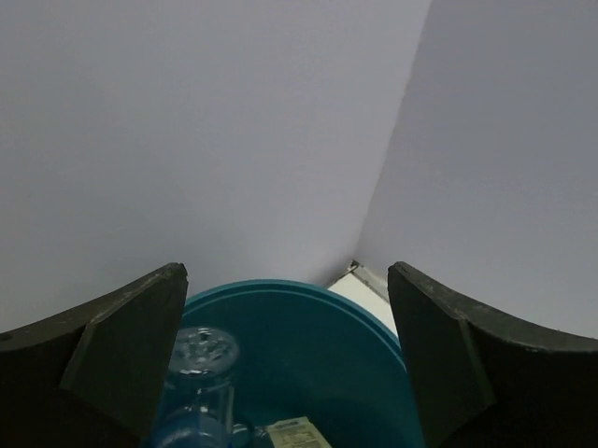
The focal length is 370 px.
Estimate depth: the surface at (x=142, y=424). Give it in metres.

About 0.110 metres from the camera.

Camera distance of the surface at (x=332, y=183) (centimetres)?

About 51.9 centimetres from the camera.

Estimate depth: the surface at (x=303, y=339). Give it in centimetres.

About 36.7 centimetres.

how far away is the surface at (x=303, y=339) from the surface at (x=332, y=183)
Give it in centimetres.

~23.6 centimetres

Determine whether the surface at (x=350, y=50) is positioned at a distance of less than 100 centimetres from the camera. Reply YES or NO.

YES

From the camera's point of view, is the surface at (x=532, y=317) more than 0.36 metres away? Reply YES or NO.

YES

